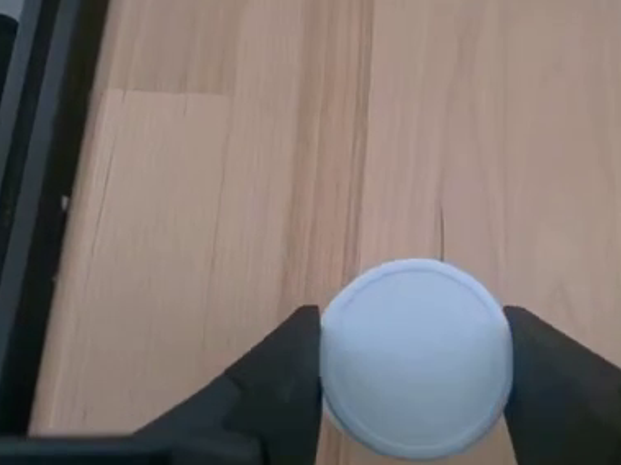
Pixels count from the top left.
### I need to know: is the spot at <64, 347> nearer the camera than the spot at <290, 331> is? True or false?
False

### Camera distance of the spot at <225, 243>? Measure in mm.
~175 millimetres

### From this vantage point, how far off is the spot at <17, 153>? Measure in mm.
~188 millimetres

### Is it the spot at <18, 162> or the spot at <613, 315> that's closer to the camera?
The spot at <613, 315>

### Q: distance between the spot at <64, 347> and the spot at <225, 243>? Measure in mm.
~58 millimetres

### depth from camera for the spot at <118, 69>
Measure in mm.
~197 millimetres

